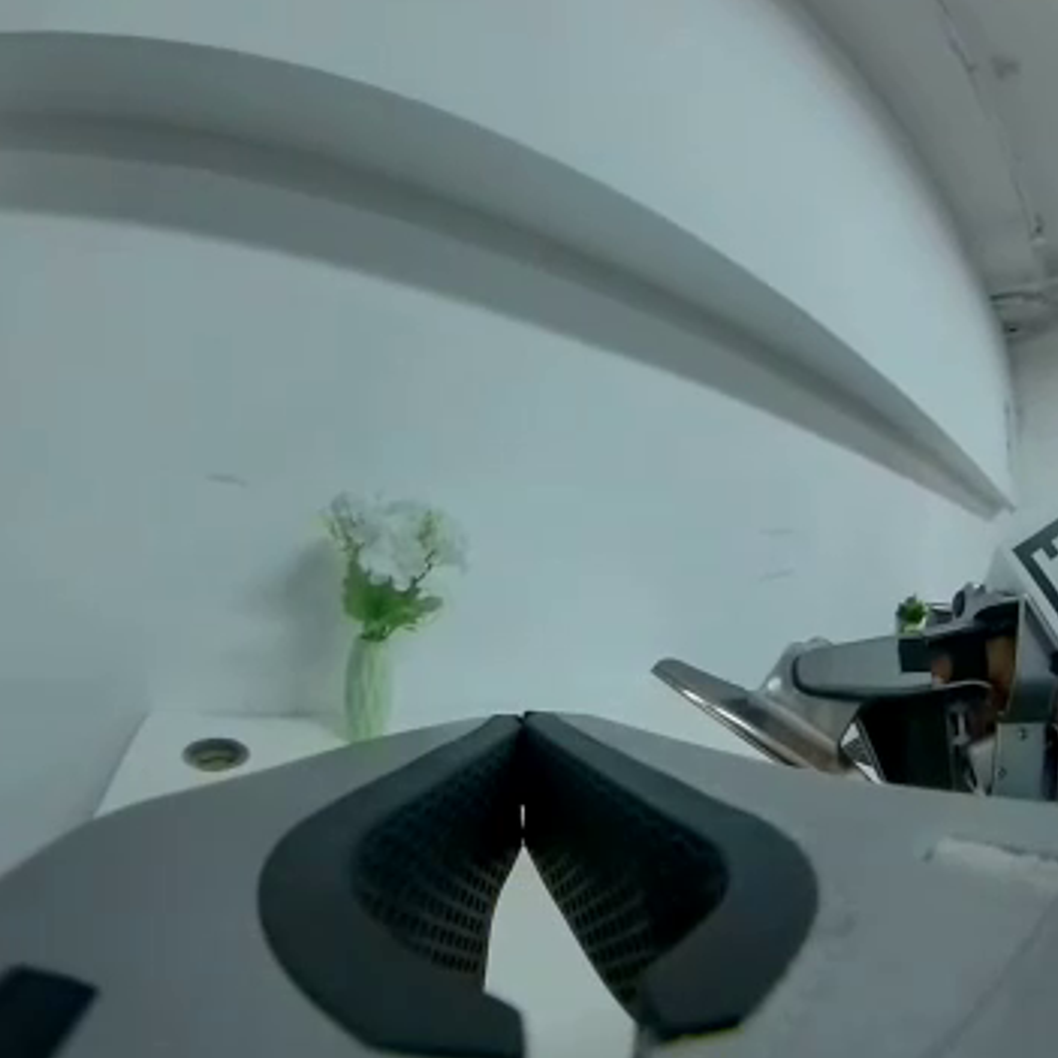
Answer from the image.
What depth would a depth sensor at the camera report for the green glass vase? 47.4 centimetres
